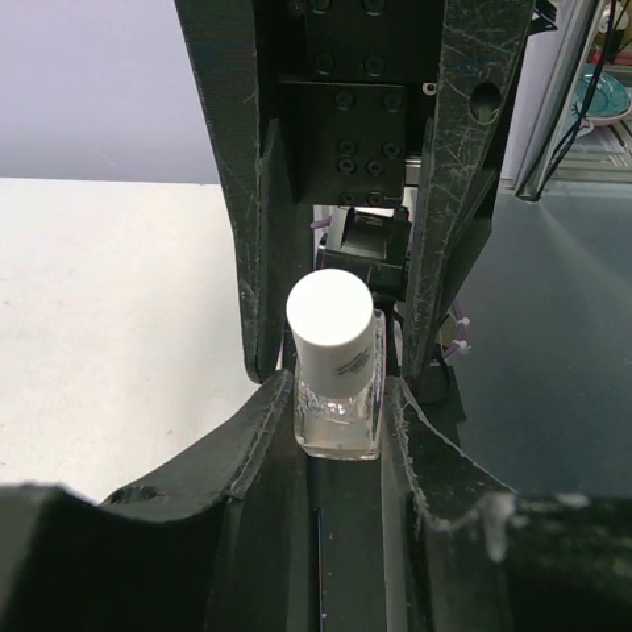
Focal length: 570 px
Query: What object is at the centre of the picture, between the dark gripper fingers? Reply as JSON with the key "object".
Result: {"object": "small clear bottle with a white cap"}
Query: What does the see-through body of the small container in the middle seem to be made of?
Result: Clear glass or plastic
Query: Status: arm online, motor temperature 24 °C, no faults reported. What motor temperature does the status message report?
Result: The reported motor temperature is 24 °C.
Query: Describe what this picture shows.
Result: Black robot gripper parts surround a small clear bottle with a white cap, with a white surface on the left and a dark grey surface on the right.
